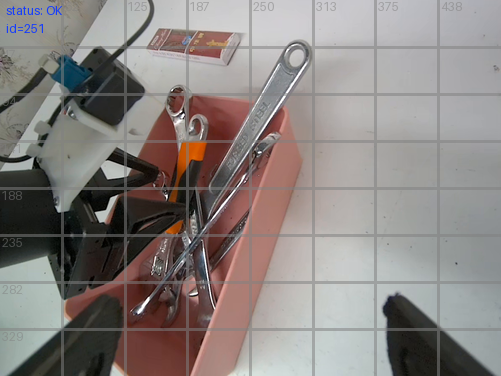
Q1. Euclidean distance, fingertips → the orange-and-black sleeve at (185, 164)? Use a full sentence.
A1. From the fingertips, the distance to the orange-and-black sleeve at (185, 164) comes to 208 mm.

